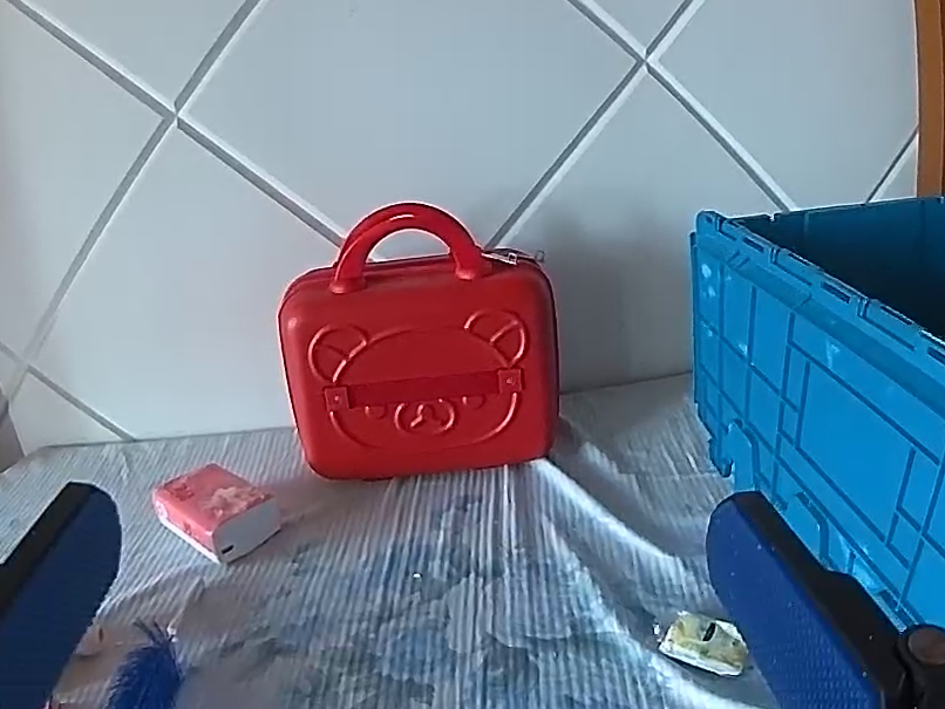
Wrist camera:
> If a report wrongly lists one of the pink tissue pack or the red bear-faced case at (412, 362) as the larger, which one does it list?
the pink tissue pack
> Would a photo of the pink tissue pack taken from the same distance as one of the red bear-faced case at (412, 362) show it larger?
no
